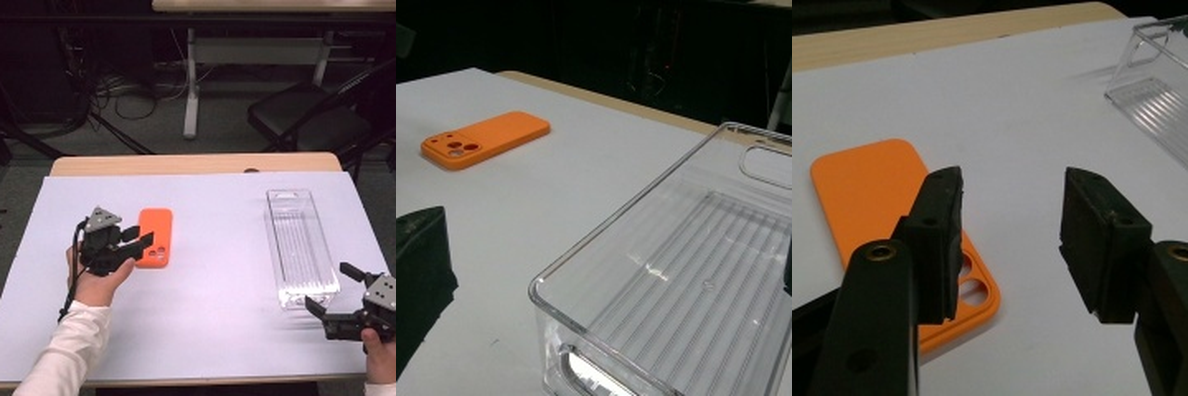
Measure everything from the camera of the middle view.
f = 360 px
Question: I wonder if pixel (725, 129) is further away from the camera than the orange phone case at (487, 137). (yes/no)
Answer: no

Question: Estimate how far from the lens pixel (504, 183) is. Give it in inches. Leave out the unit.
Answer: 14.2

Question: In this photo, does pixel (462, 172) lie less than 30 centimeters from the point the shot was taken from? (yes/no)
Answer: no

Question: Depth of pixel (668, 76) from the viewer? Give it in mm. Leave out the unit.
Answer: 2076

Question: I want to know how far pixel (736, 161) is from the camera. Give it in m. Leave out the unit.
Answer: 0.330

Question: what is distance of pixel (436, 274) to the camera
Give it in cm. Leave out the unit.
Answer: 7.5

